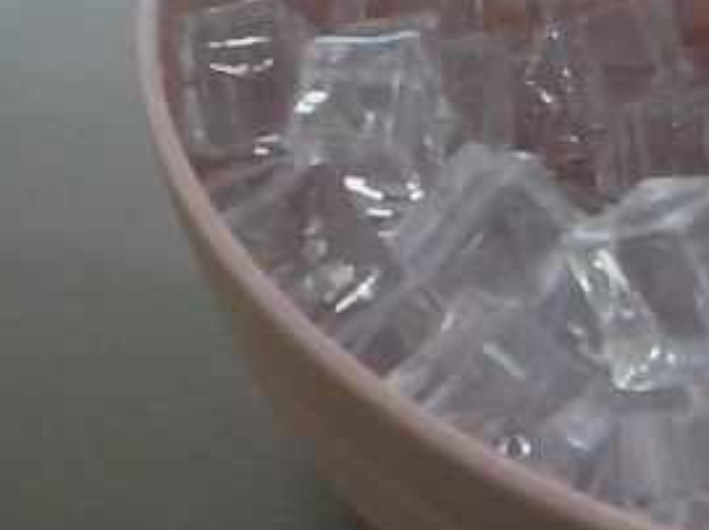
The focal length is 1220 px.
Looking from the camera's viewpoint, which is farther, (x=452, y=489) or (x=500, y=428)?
(x=500, y=428)

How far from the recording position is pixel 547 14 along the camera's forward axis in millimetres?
267

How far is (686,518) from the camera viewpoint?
6.19 inches

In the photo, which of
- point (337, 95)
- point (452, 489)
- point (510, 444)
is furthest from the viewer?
point (337, 95)

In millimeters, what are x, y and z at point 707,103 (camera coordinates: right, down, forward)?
(72, -33, 253)

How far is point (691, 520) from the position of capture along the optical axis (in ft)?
0.514

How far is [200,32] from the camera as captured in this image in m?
0.199

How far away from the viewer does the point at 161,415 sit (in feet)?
0.836

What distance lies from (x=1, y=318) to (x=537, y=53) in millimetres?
129

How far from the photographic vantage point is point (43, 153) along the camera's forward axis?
0.303m

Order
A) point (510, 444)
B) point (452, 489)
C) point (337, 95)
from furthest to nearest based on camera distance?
point (337, 95) > point (510, 444) > point (452, 489)

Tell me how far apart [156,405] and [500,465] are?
13.6cm

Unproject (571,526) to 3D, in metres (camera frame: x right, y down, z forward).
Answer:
(0.022, 0.027, 0.132)

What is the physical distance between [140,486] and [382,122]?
0.090 metres

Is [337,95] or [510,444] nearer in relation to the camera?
[510,444]

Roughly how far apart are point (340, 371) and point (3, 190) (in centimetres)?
17.8

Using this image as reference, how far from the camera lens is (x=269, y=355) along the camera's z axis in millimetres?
157

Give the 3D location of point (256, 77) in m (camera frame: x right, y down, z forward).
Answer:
(-0.017, -0.032, 0.203)

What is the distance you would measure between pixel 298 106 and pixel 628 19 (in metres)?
0.088

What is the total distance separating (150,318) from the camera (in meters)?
0.271

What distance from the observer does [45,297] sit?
0.273 meters

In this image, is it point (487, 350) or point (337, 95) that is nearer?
point (487, 350)

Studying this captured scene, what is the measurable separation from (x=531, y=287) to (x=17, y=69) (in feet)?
0.626
